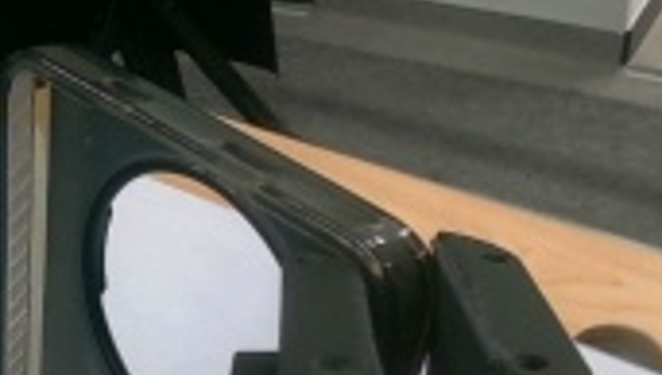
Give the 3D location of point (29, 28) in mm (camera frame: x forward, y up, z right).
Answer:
(1462, 269, -518)

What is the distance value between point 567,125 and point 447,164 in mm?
249

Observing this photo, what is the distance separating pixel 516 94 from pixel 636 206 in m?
0.39

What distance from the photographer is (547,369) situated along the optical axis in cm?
7.5

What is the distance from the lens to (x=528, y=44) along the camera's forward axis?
6.010 feet

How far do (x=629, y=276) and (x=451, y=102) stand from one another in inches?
50.21

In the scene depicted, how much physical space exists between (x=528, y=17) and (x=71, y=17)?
3.028 feet

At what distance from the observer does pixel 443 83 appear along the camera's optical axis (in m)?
1.77

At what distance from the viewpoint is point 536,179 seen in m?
1.51

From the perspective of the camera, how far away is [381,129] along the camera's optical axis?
1.68 meters

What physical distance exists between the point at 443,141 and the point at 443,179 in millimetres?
116

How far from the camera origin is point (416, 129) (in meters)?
1.67

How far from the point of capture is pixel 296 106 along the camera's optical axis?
1.78 m

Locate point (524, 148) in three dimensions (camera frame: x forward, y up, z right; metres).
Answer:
(1.581, 0.069, 0.357)

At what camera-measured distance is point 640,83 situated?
1705mm

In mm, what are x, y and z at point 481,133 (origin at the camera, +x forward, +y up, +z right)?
(1629, 100, 287)

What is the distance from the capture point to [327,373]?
76 millimetres
